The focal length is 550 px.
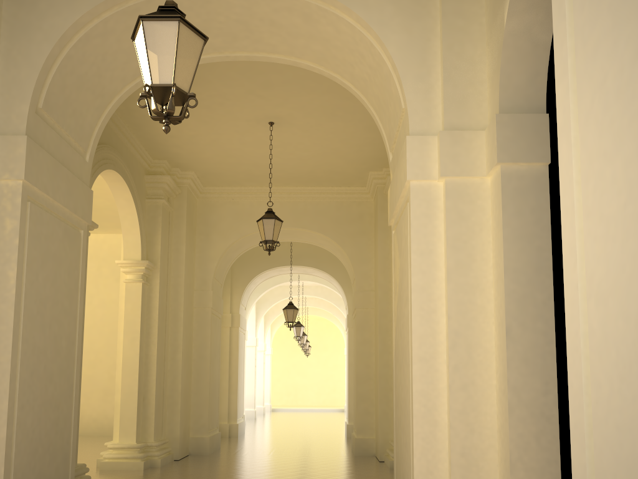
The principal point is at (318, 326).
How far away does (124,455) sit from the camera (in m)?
10.9

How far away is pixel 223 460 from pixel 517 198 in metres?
9.42

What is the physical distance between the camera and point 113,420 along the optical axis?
17727 mm

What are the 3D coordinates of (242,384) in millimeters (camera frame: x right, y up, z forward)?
(-2637, -1997, 18853)

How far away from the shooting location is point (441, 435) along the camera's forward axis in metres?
4.79

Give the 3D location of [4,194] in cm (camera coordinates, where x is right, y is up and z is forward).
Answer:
(-292, 123, 506)

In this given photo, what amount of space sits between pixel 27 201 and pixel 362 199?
31.6ft

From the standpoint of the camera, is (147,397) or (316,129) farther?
(147,397)

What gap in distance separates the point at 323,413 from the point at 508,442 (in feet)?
90.7

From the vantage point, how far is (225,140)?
11044 millimetres

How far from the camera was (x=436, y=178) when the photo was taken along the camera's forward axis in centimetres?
500

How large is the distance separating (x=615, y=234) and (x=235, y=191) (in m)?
12.9

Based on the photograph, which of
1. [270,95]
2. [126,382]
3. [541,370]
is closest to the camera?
[541,370]

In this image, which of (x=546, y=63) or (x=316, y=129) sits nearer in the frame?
(x=546, y=63)

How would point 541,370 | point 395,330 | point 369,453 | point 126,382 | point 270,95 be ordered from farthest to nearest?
point 369,453 > point 126,382 > point 270,95 > point 395,330 > point 541,370

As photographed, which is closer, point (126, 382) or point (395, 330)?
point (395, 330)

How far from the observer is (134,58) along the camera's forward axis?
617 cm

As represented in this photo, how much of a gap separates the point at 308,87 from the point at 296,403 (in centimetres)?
3215

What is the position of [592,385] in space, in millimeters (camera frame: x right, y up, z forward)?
(802, -173, 1599)

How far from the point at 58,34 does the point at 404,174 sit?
3.57m

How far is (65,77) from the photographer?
5.56 metres

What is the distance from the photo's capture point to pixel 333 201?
13784mm

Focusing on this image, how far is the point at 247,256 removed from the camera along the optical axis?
18256 mm
